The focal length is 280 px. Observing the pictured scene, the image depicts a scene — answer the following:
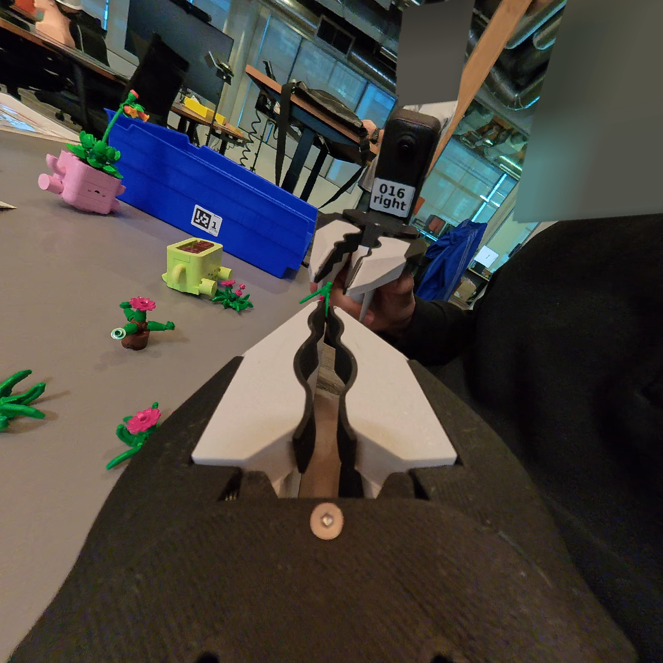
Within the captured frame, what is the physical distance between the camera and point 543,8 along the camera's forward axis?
6.370 feet

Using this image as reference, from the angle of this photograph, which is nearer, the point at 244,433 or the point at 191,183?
the point at 244,433

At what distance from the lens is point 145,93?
5.519 ft

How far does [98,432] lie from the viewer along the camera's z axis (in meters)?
0.149

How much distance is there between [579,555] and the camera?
13.8 cm

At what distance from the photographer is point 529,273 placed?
247mm

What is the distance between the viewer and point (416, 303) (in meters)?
0.314

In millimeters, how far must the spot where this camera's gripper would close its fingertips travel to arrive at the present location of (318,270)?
24

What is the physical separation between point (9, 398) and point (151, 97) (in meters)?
2.422

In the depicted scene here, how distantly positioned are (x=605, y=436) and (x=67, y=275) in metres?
0.394

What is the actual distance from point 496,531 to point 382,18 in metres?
5.843

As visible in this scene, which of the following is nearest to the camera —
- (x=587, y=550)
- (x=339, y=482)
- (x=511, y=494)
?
(x=511, y=494)

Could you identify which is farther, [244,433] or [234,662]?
[244,433]

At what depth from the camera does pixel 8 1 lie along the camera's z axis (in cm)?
142.2

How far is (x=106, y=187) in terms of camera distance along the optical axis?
32.2 cm

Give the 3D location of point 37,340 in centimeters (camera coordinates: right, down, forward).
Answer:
(-18.4, 0.6, 17.4)

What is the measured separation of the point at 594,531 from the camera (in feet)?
0.456

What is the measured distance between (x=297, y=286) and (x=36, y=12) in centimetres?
292.1

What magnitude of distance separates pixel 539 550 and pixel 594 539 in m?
0.142

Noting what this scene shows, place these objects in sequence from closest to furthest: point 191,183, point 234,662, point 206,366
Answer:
point 234,662 → point 206,366 → point 191,183

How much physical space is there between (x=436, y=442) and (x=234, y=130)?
5105 millimetres

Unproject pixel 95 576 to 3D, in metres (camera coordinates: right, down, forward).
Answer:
(-0.040, 0.041, 0.047)

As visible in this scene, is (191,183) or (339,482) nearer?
(339,482)

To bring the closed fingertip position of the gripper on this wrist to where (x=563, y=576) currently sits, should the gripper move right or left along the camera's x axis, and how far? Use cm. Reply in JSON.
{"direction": "right", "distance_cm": 3.9}

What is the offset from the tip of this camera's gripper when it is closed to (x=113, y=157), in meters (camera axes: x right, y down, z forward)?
(-0.246, -0.181, 0.161)

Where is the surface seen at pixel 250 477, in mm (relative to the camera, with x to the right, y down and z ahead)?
(-17, 31, 60)

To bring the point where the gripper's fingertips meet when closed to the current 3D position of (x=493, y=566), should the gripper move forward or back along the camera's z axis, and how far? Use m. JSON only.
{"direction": "back", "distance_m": 0.108}
